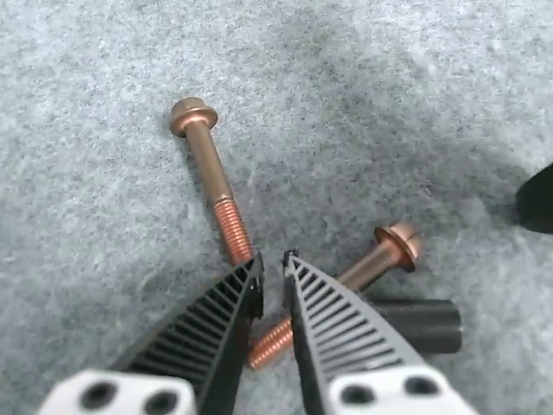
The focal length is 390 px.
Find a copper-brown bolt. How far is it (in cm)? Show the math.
Location: (193, 118)
Edges: (183, 99), (251, 248)
Span in the image = sqrt((251 - 183)**2 + (248 - 99)**2) = 164 px
Real span ~ 6.9 cm
Depth = focal length * real span / span in the image = 390 * 6.9 / 164 = 16.4 cm
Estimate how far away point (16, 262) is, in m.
0.149
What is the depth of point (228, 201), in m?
0.151
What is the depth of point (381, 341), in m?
0.088
